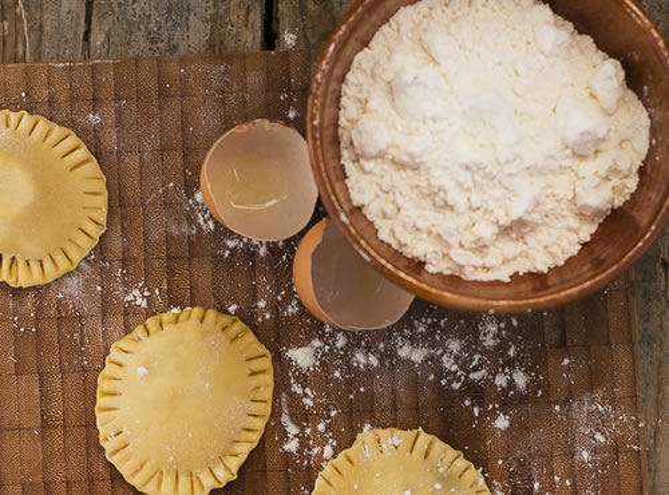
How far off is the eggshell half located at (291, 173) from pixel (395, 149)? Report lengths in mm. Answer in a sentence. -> The distance is about 62 mm.
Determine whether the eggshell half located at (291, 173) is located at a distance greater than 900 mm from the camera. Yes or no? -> No.
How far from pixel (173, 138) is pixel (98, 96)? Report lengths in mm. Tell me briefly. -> Roughly 32 mm in a straight line.
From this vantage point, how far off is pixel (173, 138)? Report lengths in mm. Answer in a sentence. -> That's 436 mm.
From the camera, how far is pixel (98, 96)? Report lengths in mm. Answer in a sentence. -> It's roughly 436 mm from the lens.
